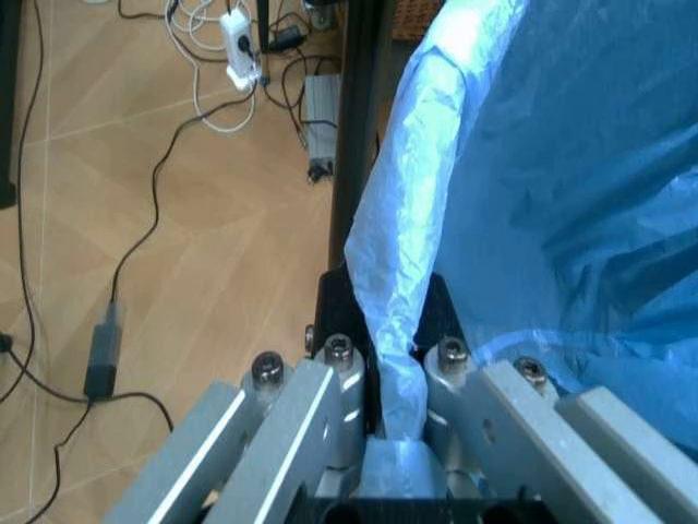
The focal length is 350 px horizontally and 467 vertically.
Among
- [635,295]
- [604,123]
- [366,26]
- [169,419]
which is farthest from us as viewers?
[169,419]

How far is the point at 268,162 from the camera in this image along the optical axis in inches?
42.44

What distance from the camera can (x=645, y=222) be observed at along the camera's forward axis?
0.585ft

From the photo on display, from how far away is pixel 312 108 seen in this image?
1094 mm

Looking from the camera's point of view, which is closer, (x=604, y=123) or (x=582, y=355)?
(x=604, y=123)

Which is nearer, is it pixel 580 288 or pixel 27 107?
pixel 580 288

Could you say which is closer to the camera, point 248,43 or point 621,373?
point 621,373

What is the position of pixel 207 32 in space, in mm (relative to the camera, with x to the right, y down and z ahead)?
(-507, -620, 1264)

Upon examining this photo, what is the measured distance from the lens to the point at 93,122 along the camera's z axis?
110.3 cm

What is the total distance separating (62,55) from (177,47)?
0.380 metres

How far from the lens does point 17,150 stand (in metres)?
1.057

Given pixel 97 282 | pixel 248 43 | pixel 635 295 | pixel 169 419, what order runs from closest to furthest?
pixel 635 295 < pixel 169 419 < pixel 97 282 < pixel 248 43

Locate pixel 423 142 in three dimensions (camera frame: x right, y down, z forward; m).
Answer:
(0.021, -0.025, 0.099)

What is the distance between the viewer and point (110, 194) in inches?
40.00

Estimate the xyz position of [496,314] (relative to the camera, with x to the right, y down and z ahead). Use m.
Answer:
(0.100, 0.027, 0.237)

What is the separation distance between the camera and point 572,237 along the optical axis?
20.3 cm

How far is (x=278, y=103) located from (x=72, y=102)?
0.663 meters

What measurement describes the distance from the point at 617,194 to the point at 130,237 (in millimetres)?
1085

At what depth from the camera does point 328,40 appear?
126.5cm

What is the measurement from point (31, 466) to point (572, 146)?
1073mm

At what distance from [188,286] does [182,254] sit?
0.076 metres

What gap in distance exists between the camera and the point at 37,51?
1198mm

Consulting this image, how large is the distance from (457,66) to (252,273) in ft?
2.945
